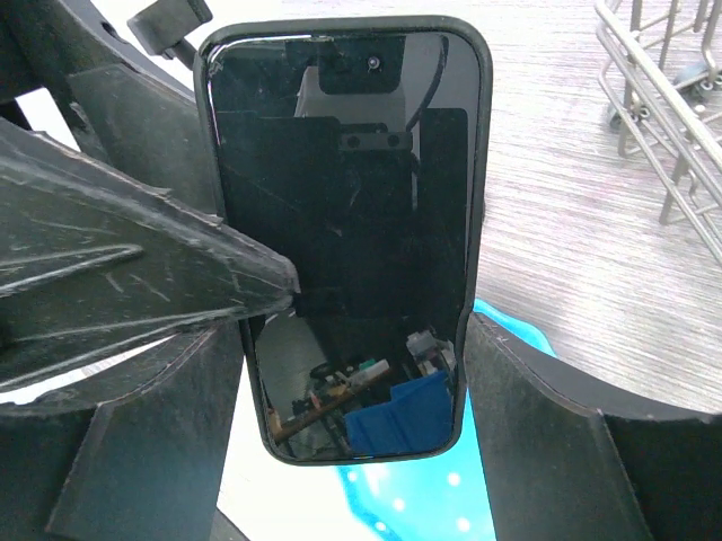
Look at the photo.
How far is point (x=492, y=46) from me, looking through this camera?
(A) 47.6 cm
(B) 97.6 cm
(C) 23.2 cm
(A)
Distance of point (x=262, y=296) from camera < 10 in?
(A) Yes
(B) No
(A)
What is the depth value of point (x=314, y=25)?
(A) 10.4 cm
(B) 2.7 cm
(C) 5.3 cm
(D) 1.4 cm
(A)
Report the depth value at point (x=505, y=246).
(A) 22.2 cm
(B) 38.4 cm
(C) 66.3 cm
(B)
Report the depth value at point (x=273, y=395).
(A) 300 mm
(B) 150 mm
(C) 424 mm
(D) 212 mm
(B)
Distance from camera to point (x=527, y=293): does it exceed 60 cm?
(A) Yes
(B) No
(B)
